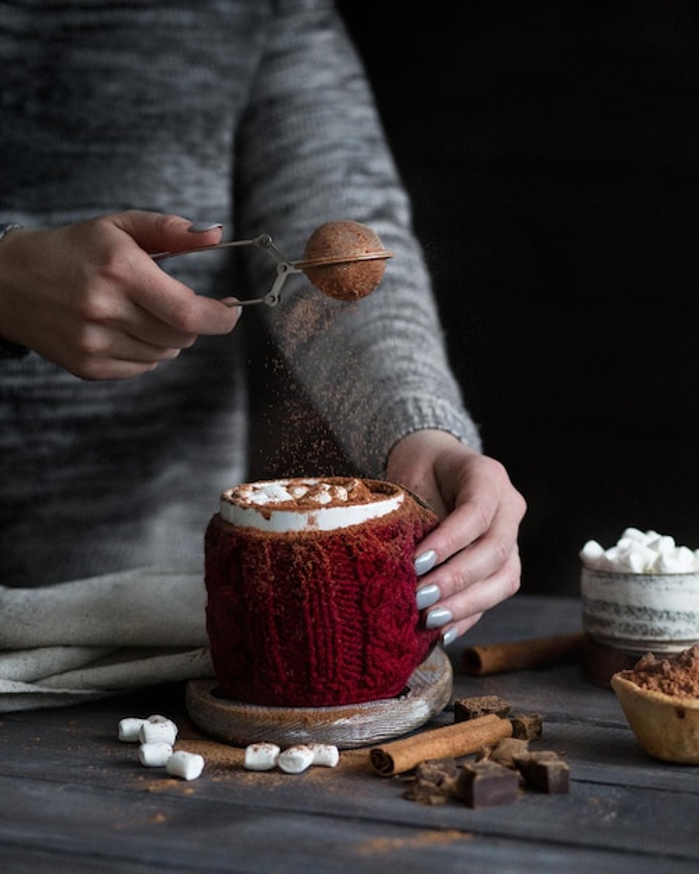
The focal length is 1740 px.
The width of the cinnamon stick at <440, 744> is 1.3 cm.
From the image, the width of the mug is estimated at 10.7 cm.
The longest visible dimension of the round wooden coaster is 11.5 cm.
The estimated depth of the cinnamon stick at <440, 744> from the camera is 76.8 cm.
Edge to edge, the chocolate chunk at <487, 783> spans 2.5 cm.
